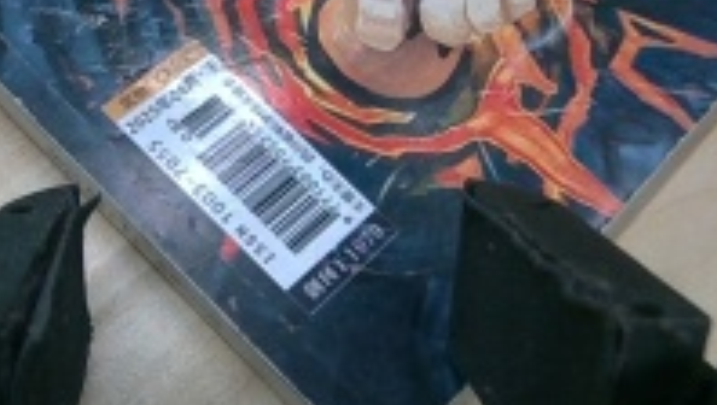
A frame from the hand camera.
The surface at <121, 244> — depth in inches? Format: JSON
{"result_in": 4.7}
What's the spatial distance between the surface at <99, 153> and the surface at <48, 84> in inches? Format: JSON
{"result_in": 0.6}
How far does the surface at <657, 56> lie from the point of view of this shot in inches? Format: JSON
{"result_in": 6.1}
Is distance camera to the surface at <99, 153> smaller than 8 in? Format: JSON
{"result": true}
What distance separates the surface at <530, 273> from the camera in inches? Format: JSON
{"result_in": 3.3}
